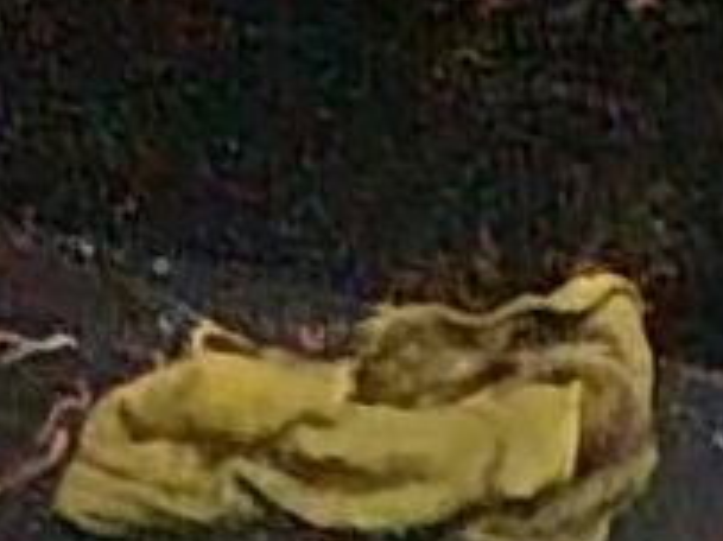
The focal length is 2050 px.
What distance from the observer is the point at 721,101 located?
69.0 centimetres

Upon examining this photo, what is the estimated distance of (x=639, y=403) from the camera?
2.304 feet

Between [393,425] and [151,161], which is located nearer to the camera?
[393,425]

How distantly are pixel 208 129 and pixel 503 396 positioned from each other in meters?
0.184

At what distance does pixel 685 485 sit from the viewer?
2.267 ft

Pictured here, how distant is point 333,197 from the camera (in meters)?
0.786

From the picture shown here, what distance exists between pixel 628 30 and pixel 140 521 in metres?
0.227

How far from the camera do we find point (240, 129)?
785 mm

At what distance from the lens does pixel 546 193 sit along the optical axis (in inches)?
28.86

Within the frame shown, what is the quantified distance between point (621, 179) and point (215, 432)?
166mm

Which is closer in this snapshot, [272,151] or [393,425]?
[393,425]

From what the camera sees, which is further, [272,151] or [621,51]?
[272,151]

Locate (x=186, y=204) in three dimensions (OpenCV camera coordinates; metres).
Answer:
(-0.069, -0.026, 0.817)

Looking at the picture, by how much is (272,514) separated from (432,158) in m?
0.154

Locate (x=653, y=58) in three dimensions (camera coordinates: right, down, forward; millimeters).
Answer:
(95, -69, 686)

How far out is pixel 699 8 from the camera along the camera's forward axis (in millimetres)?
670

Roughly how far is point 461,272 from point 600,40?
0.118m

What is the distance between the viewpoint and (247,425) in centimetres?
67.7

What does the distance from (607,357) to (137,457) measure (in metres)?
0.165

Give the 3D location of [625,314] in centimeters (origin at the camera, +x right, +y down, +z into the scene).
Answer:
(9.1, 1.5, 72.5)

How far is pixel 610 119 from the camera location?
2.315ft
